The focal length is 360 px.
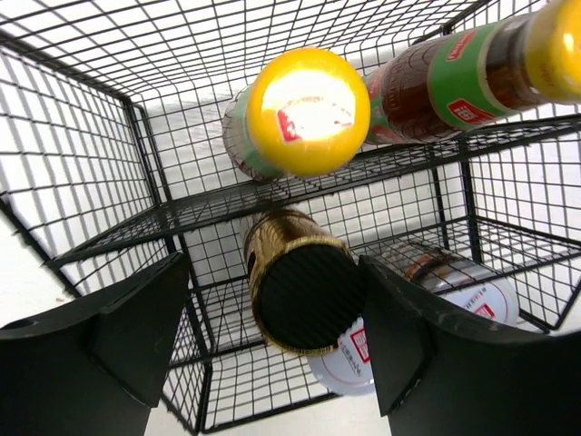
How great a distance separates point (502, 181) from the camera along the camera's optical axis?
334mm

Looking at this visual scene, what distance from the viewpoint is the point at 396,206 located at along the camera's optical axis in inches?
13.09

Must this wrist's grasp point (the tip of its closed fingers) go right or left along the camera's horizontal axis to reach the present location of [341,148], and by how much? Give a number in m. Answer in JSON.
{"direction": "right", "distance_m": 0.021}

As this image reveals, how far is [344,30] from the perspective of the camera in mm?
238

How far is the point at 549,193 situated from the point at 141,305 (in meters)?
0.40

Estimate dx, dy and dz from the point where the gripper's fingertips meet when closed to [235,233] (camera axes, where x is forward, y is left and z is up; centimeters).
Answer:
(17.2, 3.8, 0.6)

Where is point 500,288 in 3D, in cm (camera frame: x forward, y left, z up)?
(21.3, -13.1, -4.0)

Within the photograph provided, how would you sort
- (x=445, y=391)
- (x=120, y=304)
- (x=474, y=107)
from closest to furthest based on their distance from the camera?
(x=445, y=391), (x=120, y=304), (x=474, y=107)

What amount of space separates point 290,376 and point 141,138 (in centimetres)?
26.0

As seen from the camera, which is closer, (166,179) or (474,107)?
(474,107)

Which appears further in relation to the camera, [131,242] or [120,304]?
[131,242]

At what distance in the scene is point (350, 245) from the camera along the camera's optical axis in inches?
13.11

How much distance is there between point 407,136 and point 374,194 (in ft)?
0.44

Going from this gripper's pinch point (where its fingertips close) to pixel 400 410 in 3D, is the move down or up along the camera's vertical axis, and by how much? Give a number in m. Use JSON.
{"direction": "down", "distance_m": 0.033}

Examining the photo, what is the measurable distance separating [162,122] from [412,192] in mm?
231

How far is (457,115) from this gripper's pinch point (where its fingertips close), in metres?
0.10

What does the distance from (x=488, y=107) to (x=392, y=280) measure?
0.08 meters

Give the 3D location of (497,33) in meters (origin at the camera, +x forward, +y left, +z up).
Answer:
(0.124, -0.076, 0.066)

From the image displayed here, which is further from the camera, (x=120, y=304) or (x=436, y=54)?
(x=436, y=54)

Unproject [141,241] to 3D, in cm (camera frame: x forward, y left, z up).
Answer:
(12.7, 5.1, -0.7)

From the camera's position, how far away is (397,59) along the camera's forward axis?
7.57 inches

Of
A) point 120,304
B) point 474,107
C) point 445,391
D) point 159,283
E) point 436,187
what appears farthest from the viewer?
point 436,187

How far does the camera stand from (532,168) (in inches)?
13.33

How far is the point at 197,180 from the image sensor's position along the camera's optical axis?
309 mm

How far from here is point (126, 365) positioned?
0.09 metres

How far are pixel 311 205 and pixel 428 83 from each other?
0.18 metres

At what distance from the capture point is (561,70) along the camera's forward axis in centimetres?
10.0
